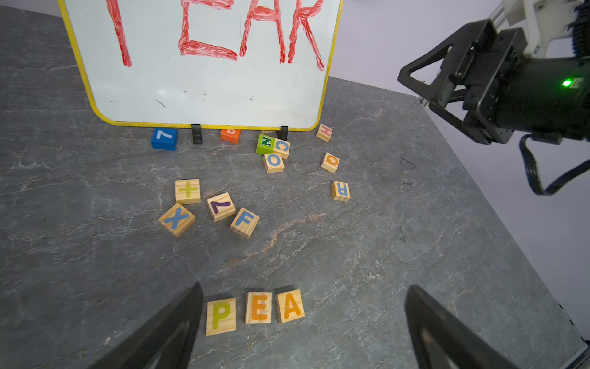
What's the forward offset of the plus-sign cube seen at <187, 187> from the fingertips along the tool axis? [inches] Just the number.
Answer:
7
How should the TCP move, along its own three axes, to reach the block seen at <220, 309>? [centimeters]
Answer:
9 left, 13 down, 8 forward
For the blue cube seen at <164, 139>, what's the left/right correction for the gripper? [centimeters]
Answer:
20 left
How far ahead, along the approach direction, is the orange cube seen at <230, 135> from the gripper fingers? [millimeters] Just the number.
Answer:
294
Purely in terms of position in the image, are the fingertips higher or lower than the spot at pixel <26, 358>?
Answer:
higher
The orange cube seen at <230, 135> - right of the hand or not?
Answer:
nope
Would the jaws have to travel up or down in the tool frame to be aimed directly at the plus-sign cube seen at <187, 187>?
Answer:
down
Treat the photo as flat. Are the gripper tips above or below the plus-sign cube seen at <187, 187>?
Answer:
below
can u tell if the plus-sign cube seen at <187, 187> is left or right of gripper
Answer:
left
